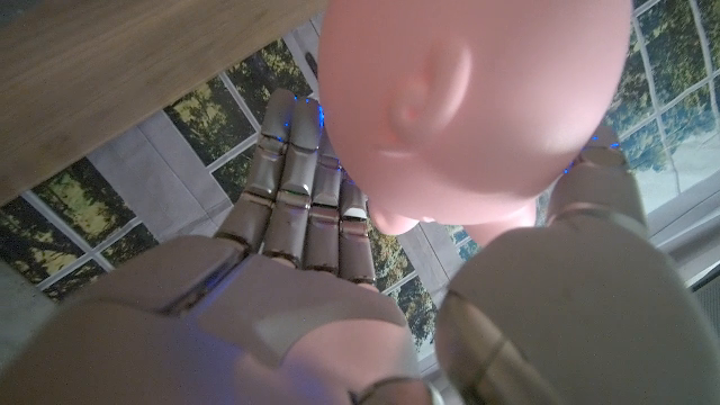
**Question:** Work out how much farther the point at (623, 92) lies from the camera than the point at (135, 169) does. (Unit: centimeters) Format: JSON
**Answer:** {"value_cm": 8.5}

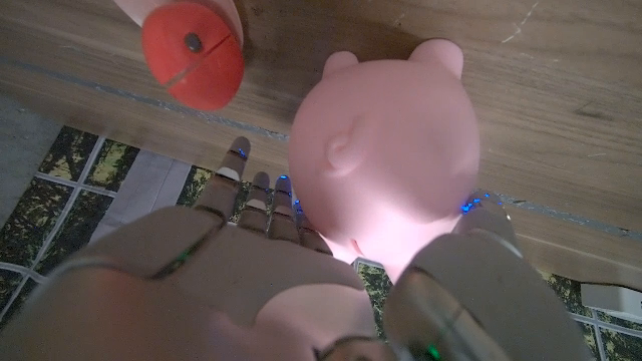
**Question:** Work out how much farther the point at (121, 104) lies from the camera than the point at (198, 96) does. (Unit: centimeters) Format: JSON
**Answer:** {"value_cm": 19.4}

